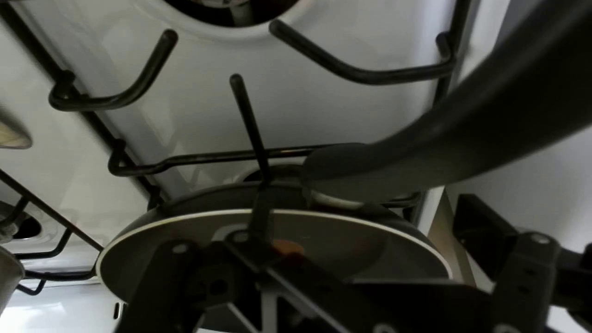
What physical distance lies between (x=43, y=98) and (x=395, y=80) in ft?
0.693

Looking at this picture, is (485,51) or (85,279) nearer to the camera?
(485,51)

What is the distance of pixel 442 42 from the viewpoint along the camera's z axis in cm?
17.8

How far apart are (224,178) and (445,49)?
0.191 m

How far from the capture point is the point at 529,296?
0.267 feet

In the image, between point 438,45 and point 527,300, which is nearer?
point 527,300

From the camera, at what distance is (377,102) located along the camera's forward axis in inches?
8.77

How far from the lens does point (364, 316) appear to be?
2.87 inches

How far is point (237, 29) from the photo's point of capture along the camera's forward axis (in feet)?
0.608

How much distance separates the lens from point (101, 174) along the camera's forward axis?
271mm

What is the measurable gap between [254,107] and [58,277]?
1.066 ft

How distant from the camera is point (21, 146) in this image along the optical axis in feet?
0.797

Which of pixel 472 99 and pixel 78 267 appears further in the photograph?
pixel 78 267

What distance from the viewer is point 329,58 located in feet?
0.497

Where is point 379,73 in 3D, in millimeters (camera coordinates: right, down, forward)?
(38, -44, 159)

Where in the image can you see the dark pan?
(145,248)

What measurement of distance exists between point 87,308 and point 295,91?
0.532m

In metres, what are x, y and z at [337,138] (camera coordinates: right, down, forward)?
(0.028, -0.022, 0.249)
